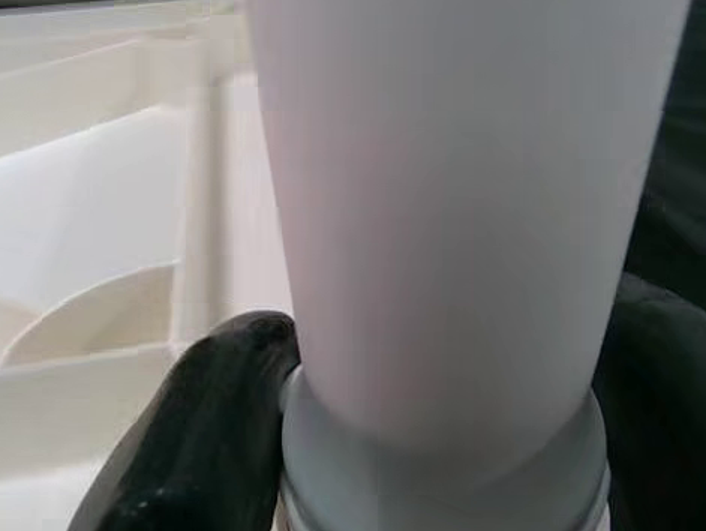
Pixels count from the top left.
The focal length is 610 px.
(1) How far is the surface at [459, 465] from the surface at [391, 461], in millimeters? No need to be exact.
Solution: 7
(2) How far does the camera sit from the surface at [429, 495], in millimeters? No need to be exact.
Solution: 63
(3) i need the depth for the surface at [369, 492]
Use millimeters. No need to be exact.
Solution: 65
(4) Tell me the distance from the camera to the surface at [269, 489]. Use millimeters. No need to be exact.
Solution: 67
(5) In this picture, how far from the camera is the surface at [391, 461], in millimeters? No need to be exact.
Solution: 62
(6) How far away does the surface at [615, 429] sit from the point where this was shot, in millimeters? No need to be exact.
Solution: 64
